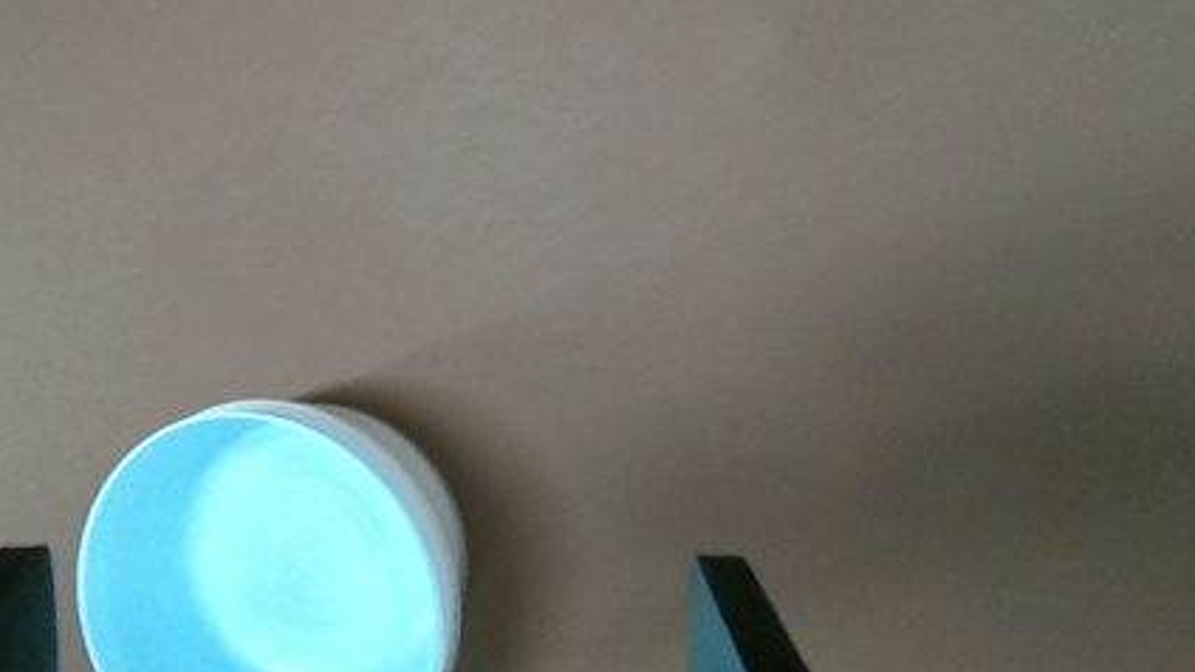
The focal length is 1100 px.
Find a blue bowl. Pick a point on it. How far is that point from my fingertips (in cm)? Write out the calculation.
Where the fingertips would meet: pixel (384, 580), depth: about 16.4 cm
Blue bowl: pixel (269, 552), depth: about 36.7 cm
Forward = object depth - fingertip depth = 36.7 - 16.4 = 20.3 cm
Right of the fingertips: about -5.2 cm
Down from the fingertips: about 6.5 cm
Straight-line distance = sqrt(forward^2 + right^2 + down^2) = sqrt(20.3^2 + (-5.2)^2 + 6.5^2) = 21.9 cm
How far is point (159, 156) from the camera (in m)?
0.40
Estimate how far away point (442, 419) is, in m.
0.36
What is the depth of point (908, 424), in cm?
31.9
